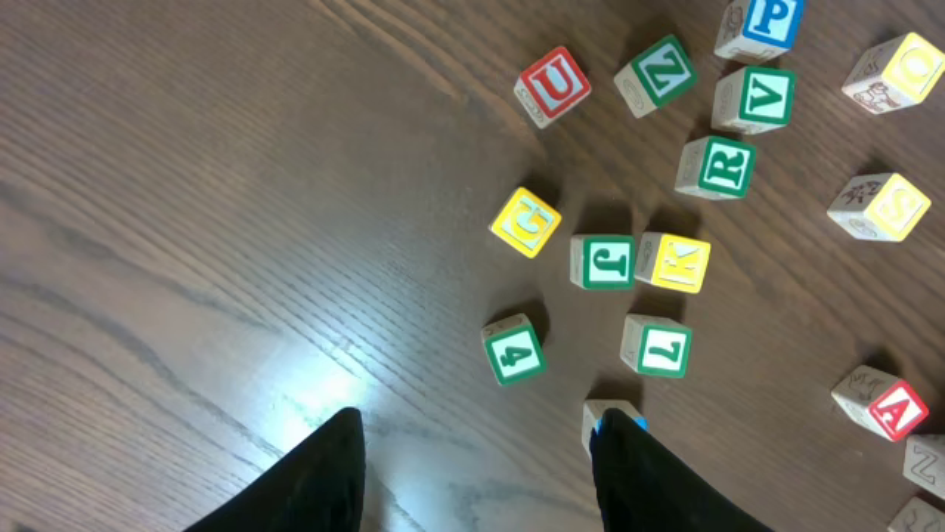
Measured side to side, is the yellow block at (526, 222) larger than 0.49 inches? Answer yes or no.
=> yes
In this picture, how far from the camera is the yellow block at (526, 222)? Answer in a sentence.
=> Its depth is about 10.5 inches.
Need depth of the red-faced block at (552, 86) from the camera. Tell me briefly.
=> Looks like 10.3 inches.
